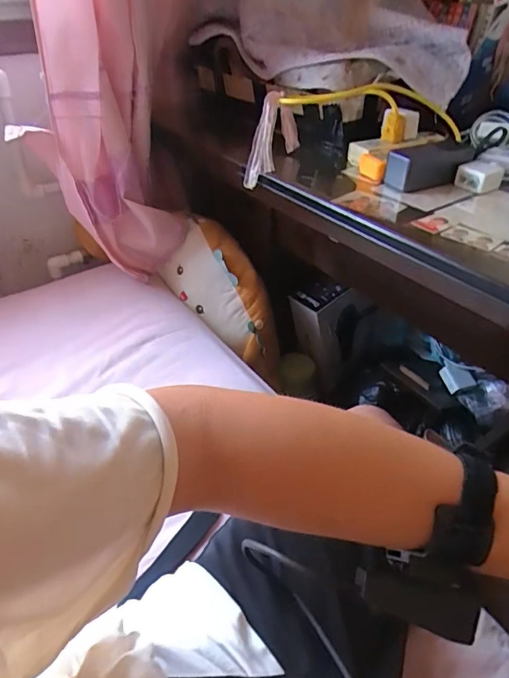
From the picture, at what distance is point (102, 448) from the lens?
8.55 inches

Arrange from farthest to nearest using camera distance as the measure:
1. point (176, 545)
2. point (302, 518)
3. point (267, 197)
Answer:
point (267, 197)
point (176, 545)
point (302, 518)

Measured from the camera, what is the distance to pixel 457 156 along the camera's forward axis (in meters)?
0.692

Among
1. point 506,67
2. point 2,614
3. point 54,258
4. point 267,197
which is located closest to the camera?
point 2,614

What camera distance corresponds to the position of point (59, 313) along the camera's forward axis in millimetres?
957

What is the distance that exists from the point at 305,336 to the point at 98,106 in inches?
24.73

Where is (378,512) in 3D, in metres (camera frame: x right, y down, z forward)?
(0.070, 0.098, 0.265)

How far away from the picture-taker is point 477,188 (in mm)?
677

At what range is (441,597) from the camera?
283 millimetres

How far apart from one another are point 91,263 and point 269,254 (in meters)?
0.451

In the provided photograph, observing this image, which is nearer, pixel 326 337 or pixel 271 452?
pixel 271 452

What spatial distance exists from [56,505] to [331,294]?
93.4 cm

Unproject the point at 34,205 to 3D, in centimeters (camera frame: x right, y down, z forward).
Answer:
(-52.2, -31.8, 111.9)

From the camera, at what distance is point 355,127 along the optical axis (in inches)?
33.04

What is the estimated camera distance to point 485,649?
46.9 cm

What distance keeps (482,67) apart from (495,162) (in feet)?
1.128

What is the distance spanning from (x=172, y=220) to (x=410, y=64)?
52.3cm

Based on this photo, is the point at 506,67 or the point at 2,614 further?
the point at 506,67

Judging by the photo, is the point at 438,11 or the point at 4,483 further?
the point at 438,11

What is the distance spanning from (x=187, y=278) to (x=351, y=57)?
1.682 feet

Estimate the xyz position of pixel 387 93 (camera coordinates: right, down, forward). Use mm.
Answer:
(214, -396, 759)

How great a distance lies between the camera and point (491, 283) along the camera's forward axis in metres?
0.508

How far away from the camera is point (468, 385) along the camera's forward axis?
39.22 inches
